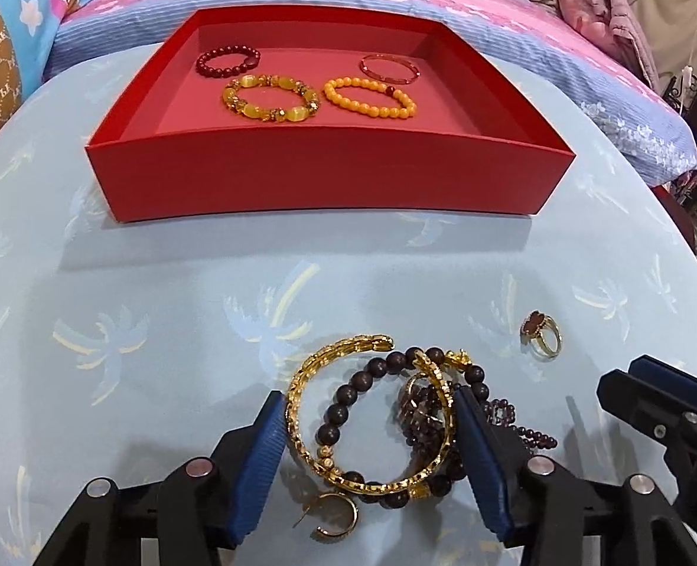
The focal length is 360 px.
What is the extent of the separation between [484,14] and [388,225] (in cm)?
55.2

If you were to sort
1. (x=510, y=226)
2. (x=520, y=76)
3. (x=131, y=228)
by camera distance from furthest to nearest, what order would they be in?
(x=520, y=76)
(x=510, y=226)
(x=131, y=228)

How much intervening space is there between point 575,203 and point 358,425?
0.219m

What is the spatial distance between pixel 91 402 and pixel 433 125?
0.869 ft

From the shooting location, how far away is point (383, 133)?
142 mm

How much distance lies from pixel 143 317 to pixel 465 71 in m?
0.296

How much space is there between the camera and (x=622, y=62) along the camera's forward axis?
0.696m

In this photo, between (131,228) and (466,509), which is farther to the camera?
(131,228)

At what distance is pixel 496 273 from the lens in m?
0.175

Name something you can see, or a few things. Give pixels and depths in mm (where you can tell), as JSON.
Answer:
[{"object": "dark bead bracelet", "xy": [344, 408]}, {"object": "gold bangle", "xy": [308, 426]}, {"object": "red tray", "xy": [332, 178], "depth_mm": 161}, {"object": "gold hoop", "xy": [335, 517]}]

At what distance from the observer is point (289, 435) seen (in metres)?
0.119

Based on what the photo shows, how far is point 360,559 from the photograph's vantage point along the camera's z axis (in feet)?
0.322

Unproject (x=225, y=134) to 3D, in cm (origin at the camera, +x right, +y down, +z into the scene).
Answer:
(-4.9, -5.9, 13.1)

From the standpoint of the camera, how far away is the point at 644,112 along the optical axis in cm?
46.8

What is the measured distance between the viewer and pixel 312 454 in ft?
0.388

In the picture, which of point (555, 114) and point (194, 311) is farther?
point (555, 114)

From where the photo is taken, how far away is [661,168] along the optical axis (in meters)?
0.500

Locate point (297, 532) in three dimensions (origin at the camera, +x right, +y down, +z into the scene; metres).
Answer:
(-0.019, 0.084, 0.101)
